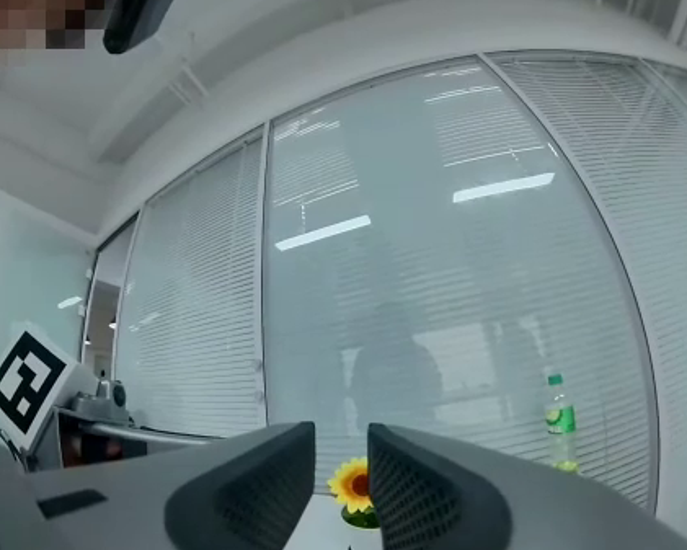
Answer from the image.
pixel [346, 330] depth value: 65.7 centimeters
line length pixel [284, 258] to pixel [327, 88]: 90.3 centimeters
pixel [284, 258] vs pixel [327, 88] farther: pixel [327, 88]
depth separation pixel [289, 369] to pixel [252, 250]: 21.6 centimeters
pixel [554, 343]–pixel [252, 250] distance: 97.3 centimeters
